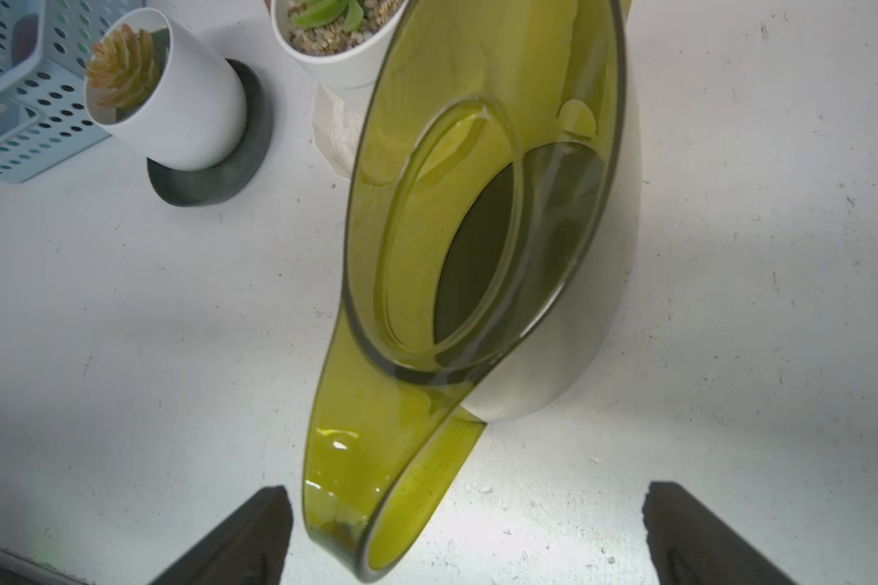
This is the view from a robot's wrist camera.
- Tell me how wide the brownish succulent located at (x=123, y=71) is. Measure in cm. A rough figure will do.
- roughly 5cm
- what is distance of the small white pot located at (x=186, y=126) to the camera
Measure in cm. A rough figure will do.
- roughly 29cm
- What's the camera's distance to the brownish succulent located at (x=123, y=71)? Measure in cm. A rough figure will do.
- roughly 27cm
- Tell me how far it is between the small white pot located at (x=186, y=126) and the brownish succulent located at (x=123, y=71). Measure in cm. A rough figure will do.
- roughly 5cm
